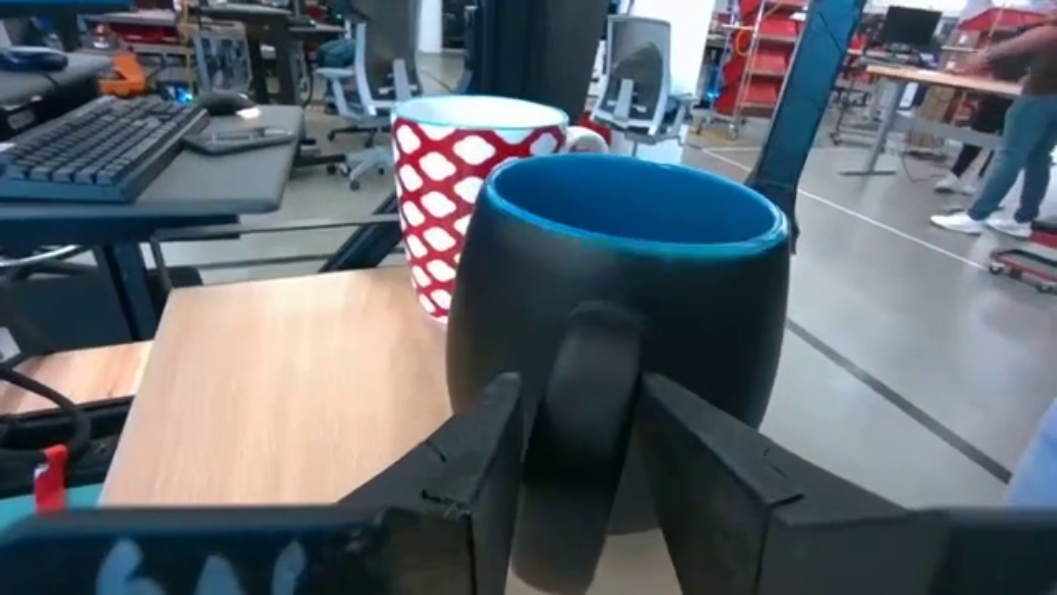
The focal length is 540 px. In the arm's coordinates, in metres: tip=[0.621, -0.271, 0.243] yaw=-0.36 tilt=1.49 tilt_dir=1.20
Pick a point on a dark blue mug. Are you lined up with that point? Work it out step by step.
Dark blue mug: at (620, 323)
Where the gripper would land if lowered vertically: (583, 396)
Error right in the picture: about 0.007 m
Error up in the picture: about 0.009 m
Picture right, in the arm's axes = (cos(yaw), sin(yaw)) = (cos(-0.36), sin(-0.36)) = (0.936, -0.352)
Picture up, in the arm's axes = (-sin(yaw), cos(yaw)) = (0.352, 0.936)
Move = error right * picture right + error up * picture up = 0.007 * (0.936, -0.352) + 0.009 * (0.352, 0.936) = (0.010, 0.006) m
Goal = tip + move = (0.621, -0.271) + (0.010, 0.006) = (0.631, -0.265) m
Distance to move = sqrt(0.010^2 + 0.006^2) = 0.012 m
Lined up (within 0.02 m)? 0.012 < 0.02, so yes
